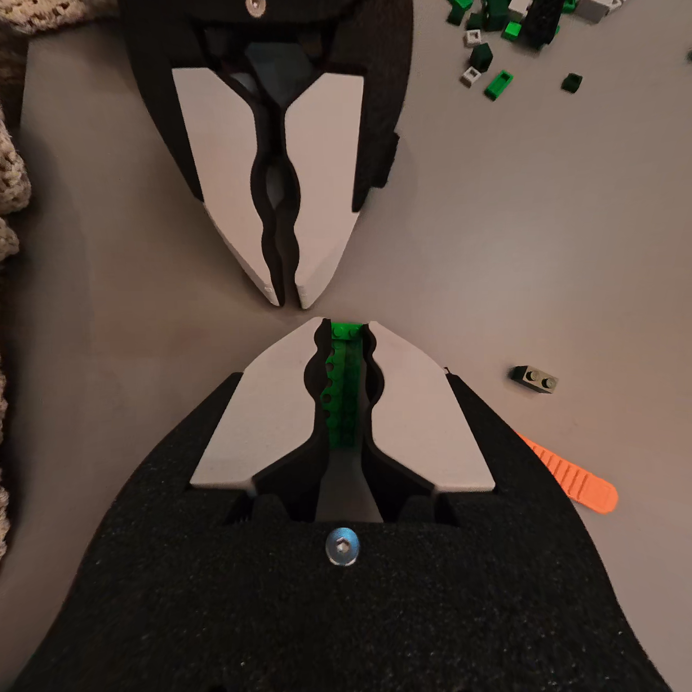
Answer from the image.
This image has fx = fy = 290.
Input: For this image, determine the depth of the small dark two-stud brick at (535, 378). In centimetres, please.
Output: ~14.0 centimetres.
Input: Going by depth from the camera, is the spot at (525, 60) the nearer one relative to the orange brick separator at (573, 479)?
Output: No.
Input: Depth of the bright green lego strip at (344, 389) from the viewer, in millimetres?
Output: ~148 millimetres.
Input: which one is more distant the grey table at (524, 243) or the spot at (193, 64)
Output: The grey table at (524, 243).
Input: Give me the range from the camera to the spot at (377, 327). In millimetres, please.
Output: ~119 millimetres.
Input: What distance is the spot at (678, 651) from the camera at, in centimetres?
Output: ~13.5 centimetres.
